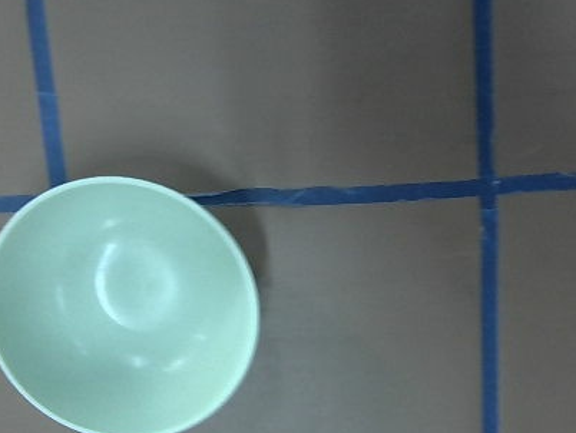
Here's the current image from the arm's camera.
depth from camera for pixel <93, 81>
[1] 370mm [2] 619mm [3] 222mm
[1]
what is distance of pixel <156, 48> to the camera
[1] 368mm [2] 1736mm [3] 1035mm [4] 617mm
[1]
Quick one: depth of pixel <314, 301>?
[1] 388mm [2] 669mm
[1]
